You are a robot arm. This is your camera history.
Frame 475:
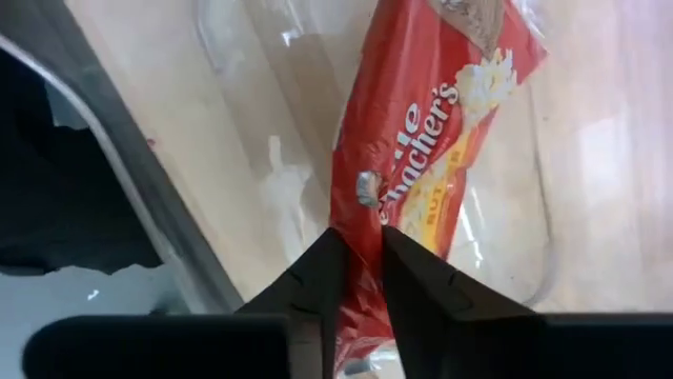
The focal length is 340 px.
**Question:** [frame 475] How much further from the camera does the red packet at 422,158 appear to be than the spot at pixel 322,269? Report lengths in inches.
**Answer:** 1.1 in more distance.

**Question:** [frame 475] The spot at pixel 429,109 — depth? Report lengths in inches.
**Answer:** Around 3.9 in.

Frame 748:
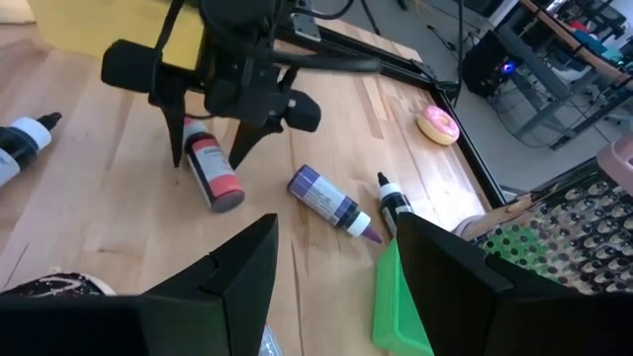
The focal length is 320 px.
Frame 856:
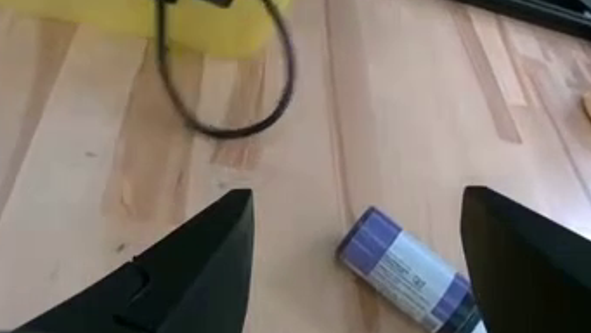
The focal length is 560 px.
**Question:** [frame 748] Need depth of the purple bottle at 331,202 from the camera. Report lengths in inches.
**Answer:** Depth: 13.6 in.

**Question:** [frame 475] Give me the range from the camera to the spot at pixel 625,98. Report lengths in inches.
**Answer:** It's about 6.8 in away.

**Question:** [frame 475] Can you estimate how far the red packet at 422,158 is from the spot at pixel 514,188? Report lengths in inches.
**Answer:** Close to 4.4 in.

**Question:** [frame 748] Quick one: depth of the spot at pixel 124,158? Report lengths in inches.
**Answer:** I'd say 12.2 in.

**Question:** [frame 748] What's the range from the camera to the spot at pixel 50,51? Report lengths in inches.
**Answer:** Estimated at 13.7 in.

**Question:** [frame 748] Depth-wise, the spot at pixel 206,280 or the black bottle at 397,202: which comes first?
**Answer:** It looks like the spot at pixel 206,280 is nearer.

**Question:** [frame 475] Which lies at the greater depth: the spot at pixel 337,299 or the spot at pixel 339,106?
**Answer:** The spot at pixel 339,106 lies farther out.

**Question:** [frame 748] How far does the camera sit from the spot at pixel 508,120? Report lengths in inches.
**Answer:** The spot at pixel 508,120 sits about 125.7 in away.

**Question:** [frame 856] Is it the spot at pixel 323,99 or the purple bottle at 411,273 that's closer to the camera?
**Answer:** The purple bottle at 411,273.

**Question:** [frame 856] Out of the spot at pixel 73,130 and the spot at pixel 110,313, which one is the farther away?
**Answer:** The spot at pixel 73,130 is further away.

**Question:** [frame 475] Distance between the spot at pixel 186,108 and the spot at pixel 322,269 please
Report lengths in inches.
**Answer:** It's about 5.0 in.

